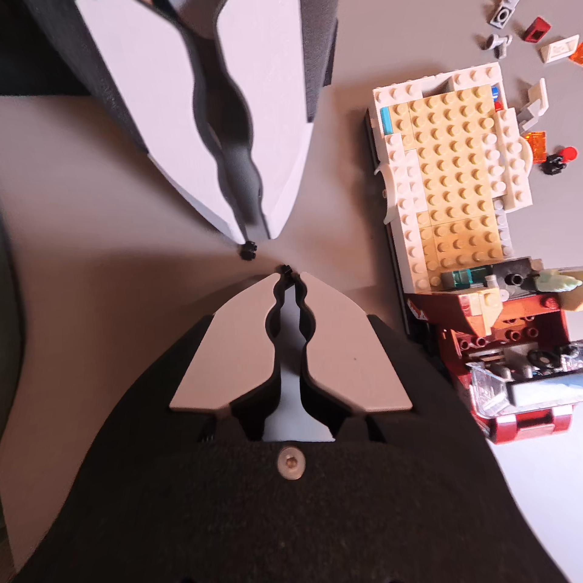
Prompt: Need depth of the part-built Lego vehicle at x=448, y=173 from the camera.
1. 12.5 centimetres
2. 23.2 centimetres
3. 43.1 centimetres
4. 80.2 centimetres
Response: 1

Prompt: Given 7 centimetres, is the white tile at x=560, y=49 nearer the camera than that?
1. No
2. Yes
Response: 1

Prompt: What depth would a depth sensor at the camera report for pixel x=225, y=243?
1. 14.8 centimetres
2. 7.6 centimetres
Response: 1

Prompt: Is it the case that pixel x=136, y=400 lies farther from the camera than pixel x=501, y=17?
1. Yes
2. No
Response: 2

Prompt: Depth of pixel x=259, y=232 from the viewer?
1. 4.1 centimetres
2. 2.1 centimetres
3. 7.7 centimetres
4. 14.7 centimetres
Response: 4

